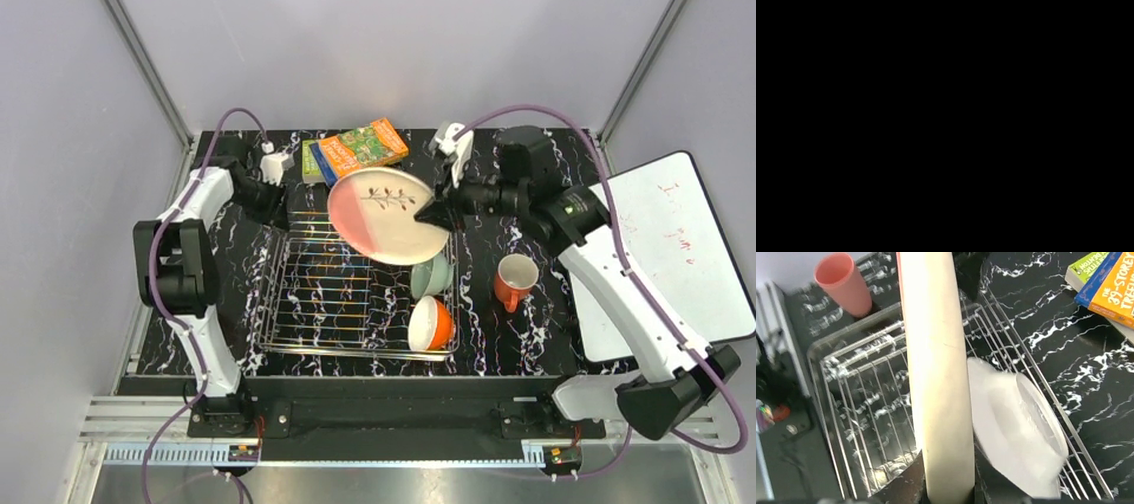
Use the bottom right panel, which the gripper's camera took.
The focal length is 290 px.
How far off is the pink cup near (845, 283) from whoever took this picture (millimeters)? -> about 511 millimetres
Edge to edge, how wide is the pink cup near (845, 283) (millimeters)? -> about 73 millimetres
How far into the scene is the white plate near (1016, 424), counting from the camera (millimeters)? -> about 290 millimetres
How far does the white plate near (1016, 424) sit from the pink cup near (845, 283) (millimeters)? -> about 419 millimetres
